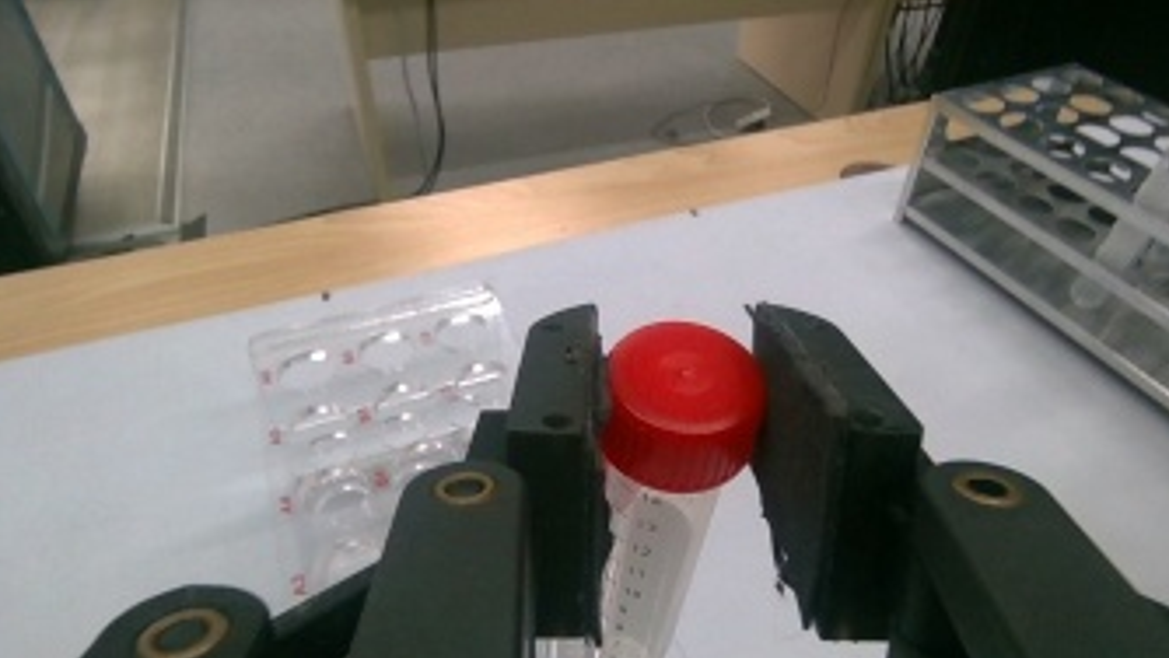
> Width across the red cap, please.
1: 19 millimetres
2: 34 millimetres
1
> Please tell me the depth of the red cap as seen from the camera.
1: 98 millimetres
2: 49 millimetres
1
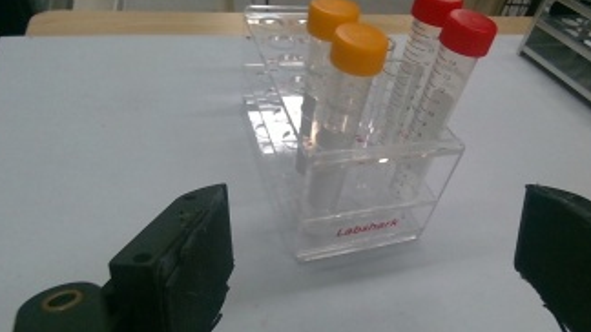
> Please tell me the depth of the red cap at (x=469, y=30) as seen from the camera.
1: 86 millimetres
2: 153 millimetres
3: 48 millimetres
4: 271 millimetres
2
